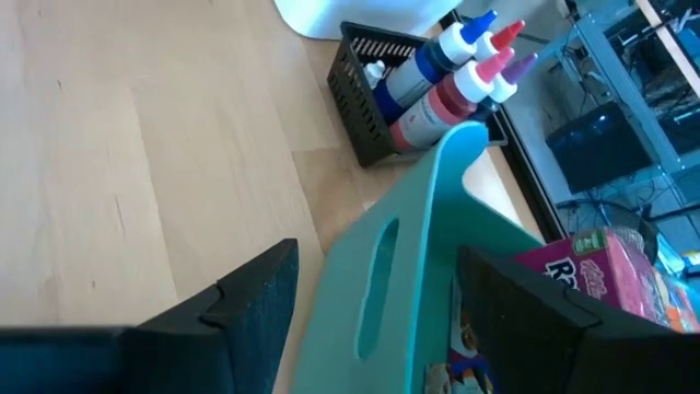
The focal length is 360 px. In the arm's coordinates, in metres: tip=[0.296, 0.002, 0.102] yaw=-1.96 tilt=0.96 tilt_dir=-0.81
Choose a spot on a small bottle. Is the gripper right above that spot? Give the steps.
Small bottle: at (443, 108)
Going straight down, the gripper lands at: (257, 313)
Gap right in the picture ≈ 0.104 m
Gap up in the picture ≈ 0.149 m
Picture right, in the arm's axes = (cos(yaw), sin(yaw)) = (cos(-1.96), sin(-1.96)) = (-0.379, -0.925)
Picture up, in the arm's axes = (-sin(yaw), cos(yaw)) = (0.925, -0.379)
Move = gap right × picture right + gap up × picture up = 0.104 × (-0.379, -0.925) + 0.149 × (0.925, -0.379) = (0.098, -0.153) m
Goal = tip + move = (0.296, 0.002) + (0.098, -0.153) = (0.394, -0.151) m
Length of the move = √(0.098² + (-0.153)²) = 0.182 m
Lined up (within 0.02 m)? 0.182 ≥ 0.02, so no
